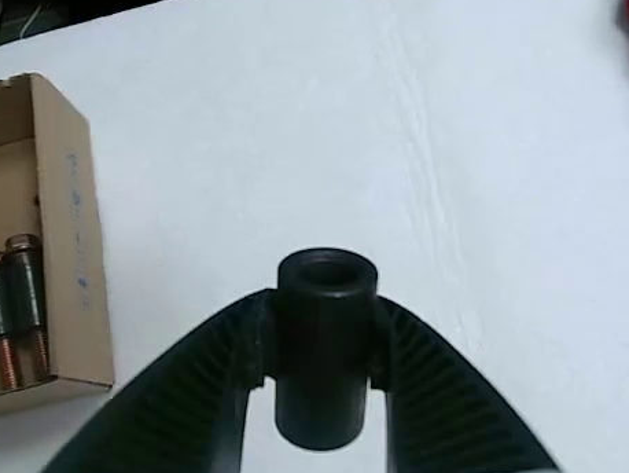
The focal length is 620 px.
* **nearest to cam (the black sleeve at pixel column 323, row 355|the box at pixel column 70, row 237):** the black sleeve
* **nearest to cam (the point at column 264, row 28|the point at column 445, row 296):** the point at column 445, row 296
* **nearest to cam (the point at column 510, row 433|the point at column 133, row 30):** the point at column 510, row 433
